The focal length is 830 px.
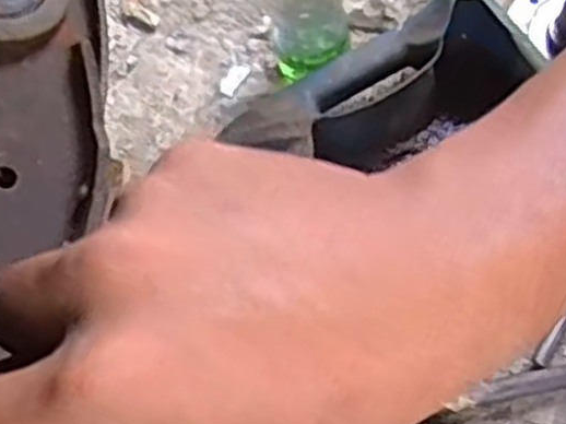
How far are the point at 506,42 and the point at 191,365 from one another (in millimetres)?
587

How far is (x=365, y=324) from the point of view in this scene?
183 millimetres

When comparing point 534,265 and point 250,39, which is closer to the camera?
point 534,265

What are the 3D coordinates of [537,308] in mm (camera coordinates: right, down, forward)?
(63, 24, 200)

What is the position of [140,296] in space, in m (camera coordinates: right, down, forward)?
(-0.028, 0.018, 0.177)

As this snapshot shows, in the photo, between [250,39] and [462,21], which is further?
[250,39]

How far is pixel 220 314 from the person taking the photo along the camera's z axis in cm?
17.7

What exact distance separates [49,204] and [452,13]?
505 millimetres

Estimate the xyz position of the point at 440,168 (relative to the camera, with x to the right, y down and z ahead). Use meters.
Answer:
(0.040, -0.011, 0.211)

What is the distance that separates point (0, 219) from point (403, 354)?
5.84 inches

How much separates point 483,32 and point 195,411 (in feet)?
1.94

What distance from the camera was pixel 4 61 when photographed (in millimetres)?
286

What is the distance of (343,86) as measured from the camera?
728mm

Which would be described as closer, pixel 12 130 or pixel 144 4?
pixel 12 130

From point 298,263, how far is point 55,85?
0.452 feet

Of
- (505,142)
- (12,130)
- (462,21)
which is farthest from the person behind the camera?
(462,21)

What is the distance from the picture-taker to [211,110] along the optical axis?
803 millimetres

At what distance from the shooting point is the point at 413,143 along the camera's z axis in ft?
2.48

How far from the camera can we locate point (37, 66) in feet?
0.95

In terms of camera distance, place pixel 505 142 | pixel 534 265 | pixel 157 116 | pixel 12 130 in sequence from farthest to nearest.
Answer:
pixel 157 116 → pixel 12 130 → pixel 505 142 → pixel 534 265

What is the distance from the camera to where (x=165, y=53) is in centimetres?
82.5

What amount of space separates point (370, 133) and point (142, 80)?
0.730 feet

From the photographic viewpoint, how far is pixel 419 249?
0.19 metres
